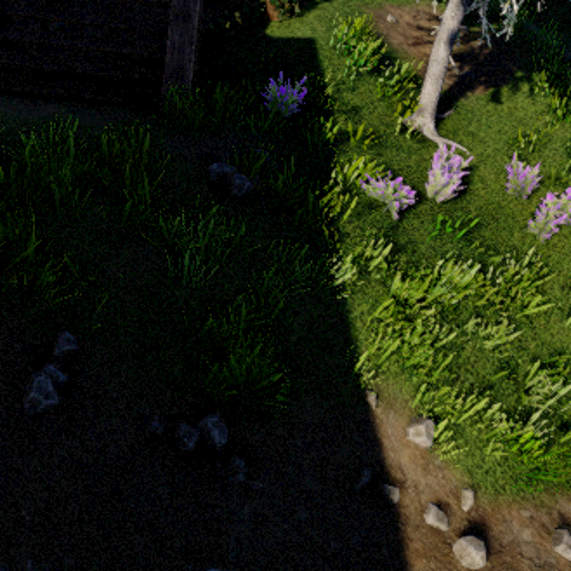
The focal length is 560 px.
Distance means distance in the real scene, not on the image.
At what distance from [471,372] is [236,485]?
2972mm

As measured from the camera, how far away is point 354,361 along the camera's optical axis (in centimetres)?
570

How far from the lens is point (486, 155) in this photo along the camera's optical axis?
9.08m

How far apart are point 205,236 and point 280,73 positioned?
3.75 metres

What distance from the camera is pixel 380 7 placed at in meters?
11.1

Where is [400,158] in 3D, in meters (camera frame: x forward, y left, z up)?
(8.38, -1.80, 1.98)

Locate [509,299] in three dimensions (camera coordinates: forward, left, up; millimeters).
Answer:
(6679, -2792, -156)

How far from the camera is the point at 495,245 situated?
7.63 m

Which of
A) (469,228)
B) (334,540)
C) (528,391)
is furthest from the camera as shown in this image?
(469,228)

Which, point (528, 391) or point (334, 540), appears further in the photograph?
point (528, 391)

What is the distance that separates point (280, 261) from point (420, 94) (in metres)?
4.67

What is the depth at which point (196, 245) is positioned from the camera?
527 cm

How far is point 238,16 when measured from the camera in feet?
32.0

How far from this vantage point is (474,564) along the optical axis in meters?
5.06

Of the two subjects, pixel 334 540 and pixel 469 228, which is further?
pixel 469 228

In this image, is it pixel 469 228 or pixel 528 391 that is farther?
pixel 469 228

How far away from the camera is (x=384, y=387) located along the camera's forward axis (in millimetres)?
5690

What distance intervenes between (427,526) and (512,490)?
113cm

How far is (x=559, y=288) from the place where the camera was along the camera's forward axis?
740 centimetres

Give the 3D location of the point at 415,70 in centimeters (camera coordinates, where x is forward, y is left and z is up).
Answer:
(1043, -256, 420)

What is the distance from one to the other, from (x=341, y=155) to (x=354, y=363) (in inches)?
137

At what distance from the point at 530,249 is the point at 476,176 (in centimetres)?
163

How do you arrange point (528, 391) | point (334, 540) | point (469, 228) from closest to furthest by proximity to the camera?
point (334, 540)
point (528, 391)
point (469, 228)
